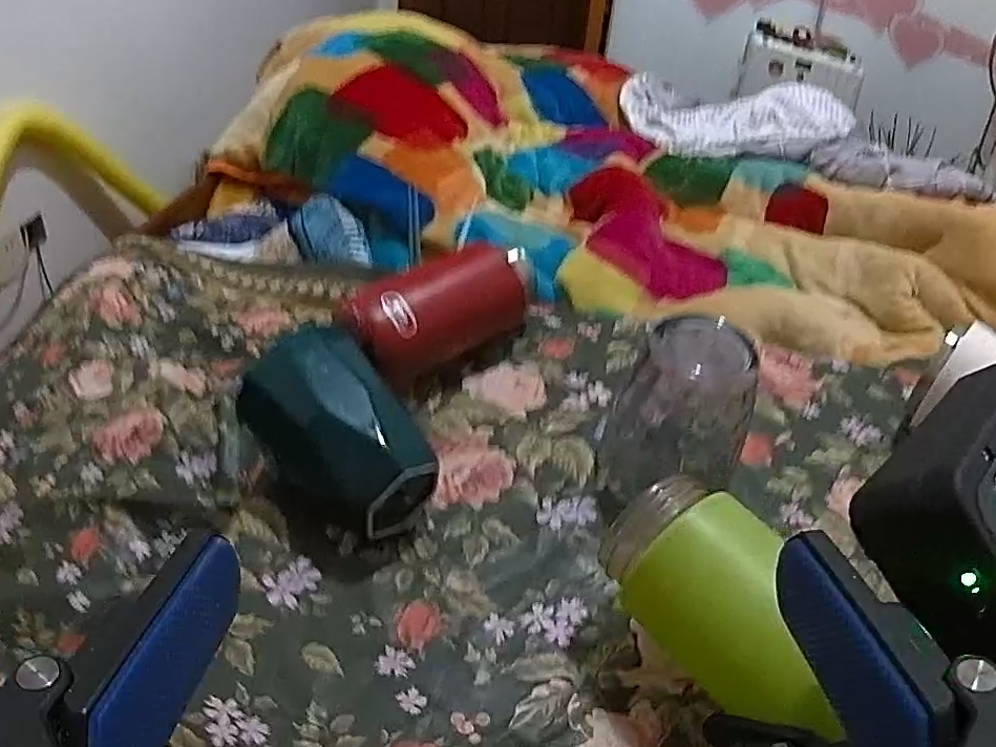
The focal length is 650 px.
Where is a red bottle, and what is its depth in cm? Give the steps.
Position in the image: (433, 315)
Edge pixels: (420, 265), (464, 355)
Apparent size = sqrt((464 - 420)^2 + (355 - 265)^2) = 100 px
True size: about 5.8 cm
Distance from the camera = focal length * true size / apparent size = 650 * 5.8 / 100 = 37.7 cm
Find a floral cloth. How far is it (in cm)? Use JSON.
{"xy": [433, 735], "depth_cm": 22.3}
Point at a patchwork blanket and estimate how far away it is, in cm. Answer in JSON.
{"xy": [451, 140], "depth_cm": 76.7}
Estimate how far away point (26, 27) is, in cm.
87.9
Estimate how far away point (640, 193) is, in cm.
73.0
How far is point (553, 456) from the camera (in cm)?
34.5
